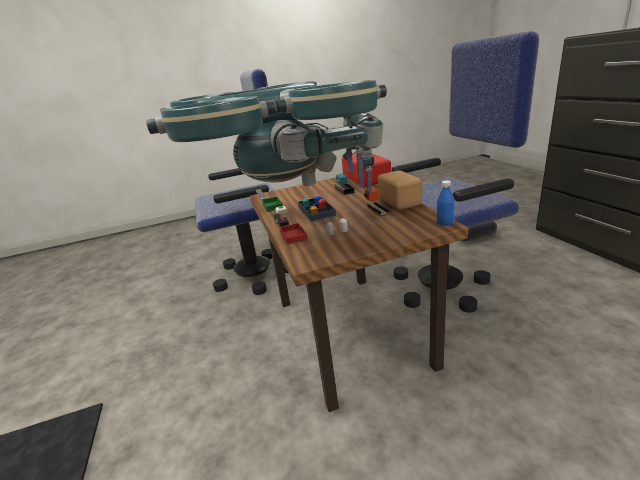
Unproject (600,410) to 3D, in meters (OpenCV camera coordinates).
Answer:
(1.123, 0.683, 1.447)

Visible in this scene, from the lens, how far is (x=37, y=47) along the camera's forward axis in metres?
3.137

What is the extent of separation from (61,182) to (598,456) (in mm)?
4428

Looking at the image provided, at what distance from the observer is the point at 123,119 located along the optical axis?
3541 millimetres

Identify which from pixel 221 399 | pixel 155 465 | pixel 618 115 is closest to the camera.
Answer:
pixel 155 465

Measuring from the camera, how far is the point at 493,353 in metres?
1.780

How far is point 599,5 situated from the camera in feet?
10.711

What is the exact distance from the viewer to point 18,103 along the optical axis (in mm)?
3237

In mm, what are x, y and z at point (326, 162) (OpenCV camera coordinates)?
(23, -270, 1259)

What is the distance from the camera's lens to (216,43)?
139.84 inches

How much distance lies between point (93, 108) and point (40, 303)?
1.857 m

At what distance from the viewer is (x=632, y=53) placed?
1954mm

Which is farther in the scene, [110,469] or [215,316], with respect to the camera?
[215,316]

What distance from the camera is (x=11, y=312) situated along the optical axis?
2.692 metres

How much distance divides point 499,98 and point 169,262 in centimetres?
273.0

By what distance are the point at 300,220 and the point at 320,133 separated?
0.658 meters

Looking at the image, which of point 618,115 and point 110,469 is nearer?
point 110,469

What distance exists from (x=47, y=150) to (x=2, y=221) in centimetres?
85.1

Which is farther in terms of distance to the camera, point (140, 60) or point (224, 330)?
point (140, 60)

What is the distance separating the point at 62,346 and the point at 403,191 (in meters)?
2.252

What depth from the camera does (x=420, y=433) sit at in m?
1.450

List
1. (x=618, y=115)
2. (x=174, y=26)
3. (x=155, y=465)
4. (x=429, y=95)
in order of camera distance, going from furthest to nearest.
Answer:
(x=429, y=95) → (x=174, y=26) → (x=618, y=115) → (x=155, y=465)

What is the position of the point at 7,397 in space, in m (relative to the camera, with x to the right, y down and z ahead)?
(-1.647, 0.830, 1.905)
